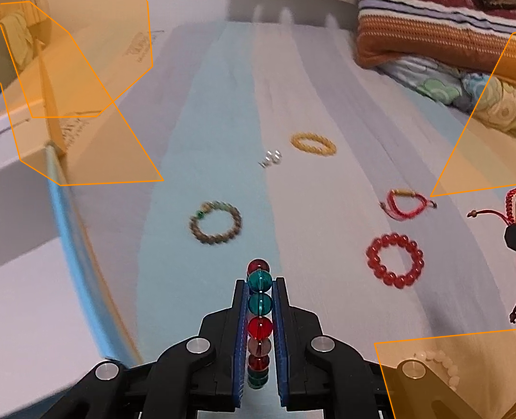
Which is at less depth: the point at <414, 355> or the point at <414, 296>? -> point at <414, 355>
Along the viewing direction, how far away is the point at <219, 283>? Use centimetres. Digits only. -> 27.8
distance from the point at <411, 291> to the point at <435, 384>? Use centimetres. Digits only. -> 27.0
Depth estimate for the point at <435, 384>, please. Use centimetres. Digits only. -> 5.3
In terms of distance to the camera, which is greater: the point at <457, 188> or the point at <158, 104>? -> point at <158, 104>
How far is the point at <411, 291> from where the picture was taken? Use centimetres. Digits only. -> 28.6
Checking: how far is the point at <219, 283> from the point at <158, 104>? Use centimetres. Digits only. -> 43.1
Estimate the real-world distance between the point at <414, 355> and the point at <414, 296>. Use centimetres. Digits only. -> 7.0
